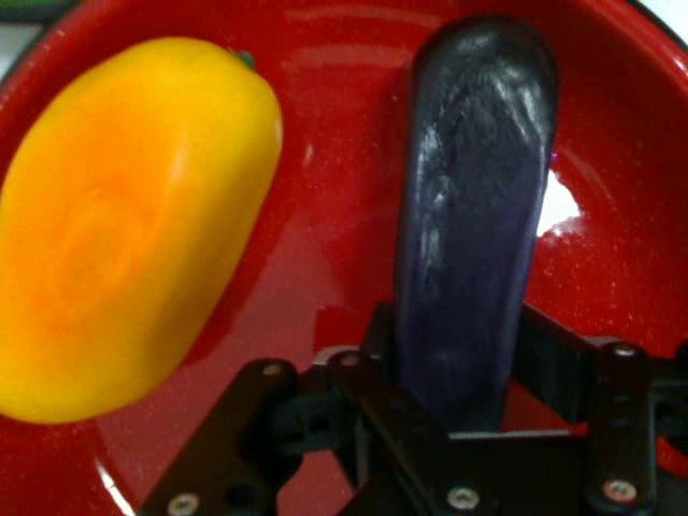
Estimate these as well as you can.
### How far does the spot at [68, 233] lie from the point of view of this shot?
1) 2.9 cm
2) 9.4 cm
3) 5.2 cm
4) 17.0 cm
4

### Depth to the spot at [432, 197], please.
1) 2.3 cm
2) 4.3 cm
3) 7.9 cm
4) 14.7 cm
4

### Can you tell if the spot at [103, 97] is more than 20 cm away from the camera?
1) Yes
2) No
2

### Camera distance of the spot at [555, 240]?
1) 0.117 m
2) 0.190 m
2

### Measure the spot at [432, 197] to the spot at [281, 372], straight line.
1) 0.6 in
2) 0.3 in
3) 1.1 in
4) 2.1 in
4

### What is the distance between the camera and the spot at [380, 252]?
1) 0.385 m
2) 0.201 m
2

